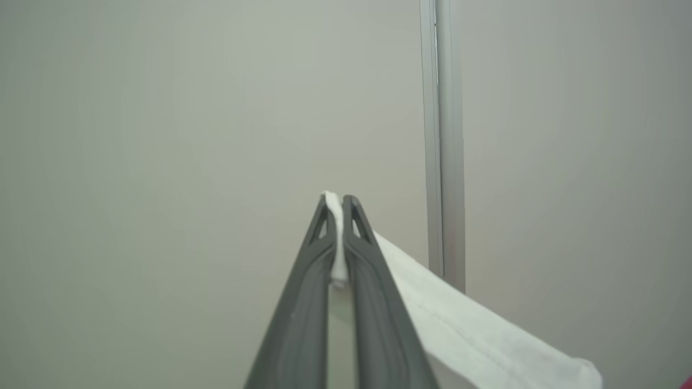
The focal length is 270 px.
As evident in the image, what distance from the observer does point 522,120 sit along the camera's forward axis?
482mm

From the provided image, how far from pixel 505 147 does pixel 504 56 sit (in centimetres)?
16.8

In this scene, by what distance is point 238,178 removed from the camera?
1.317ft

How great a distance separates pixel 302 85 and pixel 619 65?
2.006 feet

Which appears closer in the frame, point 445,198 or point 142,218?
point 142,218

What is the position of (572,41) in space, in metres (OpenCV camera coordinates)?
(0.443, -0.281, 0.495)

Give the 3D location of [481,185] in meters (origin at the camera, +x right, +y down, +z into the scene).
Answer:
(0.244, -0.001, 0.470)

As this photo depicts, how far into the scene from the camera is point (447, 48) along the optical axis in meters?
0.465

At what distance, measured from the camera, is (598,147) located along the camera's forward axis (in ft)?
1.669

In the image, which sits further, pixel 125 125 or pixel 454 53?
pixel 454 53

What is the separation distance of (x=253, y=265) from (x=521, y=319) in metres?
0.492

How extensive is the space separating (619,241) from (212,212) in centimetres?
78.0

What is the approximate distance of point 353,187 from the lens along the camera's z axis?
43.3 cm

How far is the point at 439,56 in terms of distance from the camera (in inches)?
18.26

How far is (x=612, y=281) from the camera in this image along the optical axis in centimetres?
52.2

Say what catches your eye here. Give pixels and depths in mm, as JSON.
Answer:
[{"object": "post", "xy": [444, 135], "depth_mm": 469}, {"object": "wall", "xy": [161, 108], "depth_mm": 383}]

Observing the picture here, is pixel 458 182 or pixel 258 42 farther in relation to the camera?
pixel 458 182

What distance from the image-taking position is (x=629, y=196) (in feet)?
1.727
